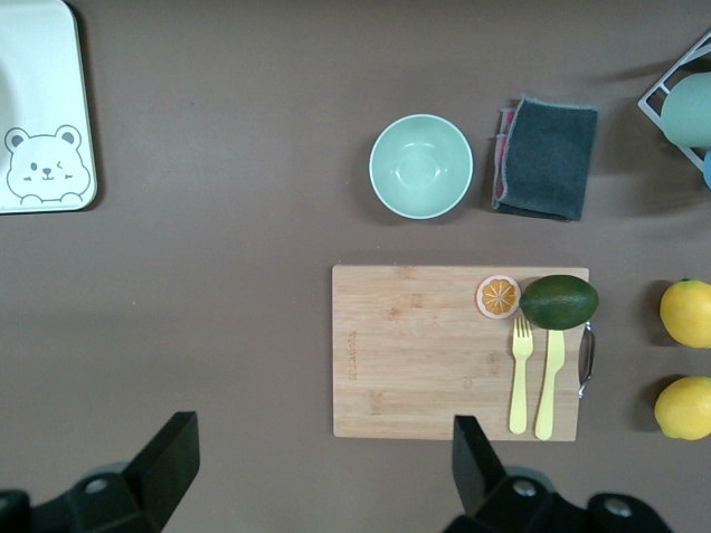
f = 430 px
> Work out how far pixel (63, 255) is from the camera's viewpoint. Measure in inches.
Approximately 23.5in.
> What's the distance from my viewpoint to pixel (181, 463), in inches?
About 5.3in from the camera.
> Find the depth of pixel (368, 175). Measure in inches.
Looks like 22.0in.
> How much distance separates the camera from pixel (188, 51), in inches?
It's about 21.7in away.
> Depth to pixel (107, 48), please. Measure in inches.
The camera is 21.9in from pixel (107, 48).
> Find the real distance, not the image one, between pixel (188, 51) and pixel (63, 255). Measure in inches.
Approximately 12.8in.
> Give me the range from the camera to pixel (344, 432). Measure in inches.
Estimated at 23.4in.
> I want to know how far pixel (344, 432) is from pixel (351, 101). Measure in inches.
roughly 17.4in
